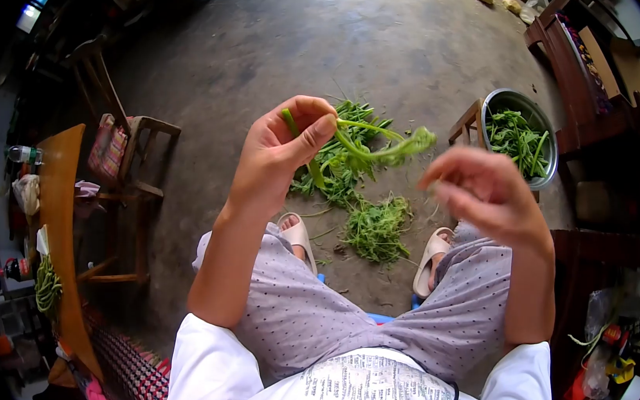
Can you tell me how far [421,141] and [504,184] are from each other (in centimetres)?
7.7

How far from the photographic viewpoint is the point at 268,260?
0.403m

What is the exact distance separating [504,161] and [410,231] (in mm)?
657

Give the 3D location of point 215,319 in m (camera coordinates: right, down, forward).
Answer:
(-0.143, 0.157, 0.273)

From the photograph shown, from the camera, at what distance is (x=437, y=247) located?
2.280 feet

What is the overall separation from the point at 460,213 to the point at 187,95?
1.234 meters

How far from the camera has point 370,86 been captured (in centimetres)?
82.9

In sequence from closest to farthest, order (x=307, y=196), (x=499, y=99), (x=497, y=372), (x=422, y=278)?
(x=497, y=372), (x=499, y=99), (x=422, y=278), (x=307, y=196)

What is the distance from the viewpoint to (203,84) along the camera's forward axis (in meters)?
0.948

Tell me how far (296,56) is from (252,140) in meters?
0.906

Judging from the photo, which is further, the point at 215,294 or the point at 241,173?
the point at 215,294

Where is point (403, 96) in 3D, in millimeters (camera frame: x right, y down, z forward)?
(305, -389, 804)

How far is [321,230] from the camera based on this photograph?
82.5 cm

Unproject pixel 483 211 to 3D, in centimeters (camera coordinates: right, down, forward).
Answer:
(12.5, 0.7, 15.4)

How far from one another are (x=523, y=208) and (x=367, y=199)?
66.3 cm

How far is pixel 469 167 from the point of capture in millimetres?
162

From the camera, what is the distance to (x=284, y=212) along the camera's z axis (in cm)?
83.6

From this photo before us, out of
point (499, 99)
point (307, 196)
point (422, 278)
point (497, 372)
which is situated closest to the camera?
point (497, 372)

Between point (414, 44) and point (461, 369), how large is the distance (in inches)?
43.61

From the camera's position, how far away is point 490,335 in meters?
0.267

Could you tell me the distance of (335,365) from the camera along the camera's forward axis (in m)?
0.260

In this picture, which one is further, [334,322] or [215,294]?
[334,322]

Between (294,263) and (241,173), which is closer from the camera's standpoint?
(241,173)
